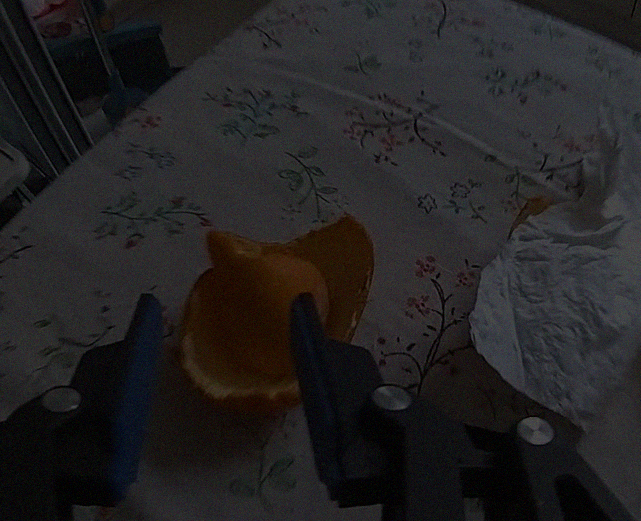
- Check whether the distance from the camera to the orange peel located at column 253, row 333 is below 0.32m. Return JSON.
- {"result": true}
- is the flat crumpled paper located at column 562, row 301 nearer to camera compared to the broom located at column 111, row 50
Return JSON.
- {"result": true}
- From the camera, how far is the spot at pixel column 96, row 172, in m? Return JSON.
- {"result_m": 0.221}
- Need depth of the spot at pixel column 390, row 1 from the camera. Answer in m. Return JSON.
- {"result_m": 0.293}
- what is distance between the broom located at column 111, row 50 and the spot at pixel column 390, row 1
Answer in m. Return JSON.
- {"result_m": 0.537}
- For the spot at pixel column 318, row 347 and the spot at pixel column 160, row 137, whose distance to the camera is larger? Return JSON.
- {"result": "spot at pixel column 160, row 137"}
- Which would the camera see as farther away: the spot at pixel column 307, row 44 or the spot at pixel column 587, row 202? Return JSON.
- {"result": "spot at pixel column 307, row 44"}
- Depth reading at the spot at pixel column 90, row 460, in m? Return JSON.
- {"result_m": 0.067}
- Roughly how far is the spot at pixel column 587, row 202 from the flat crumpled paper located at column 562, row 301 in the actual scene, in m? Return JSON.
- {"result_m": 0.053}
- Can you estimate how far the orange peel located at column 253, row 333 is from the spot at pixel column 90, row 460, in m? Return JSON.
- {"result_m": 0.088}
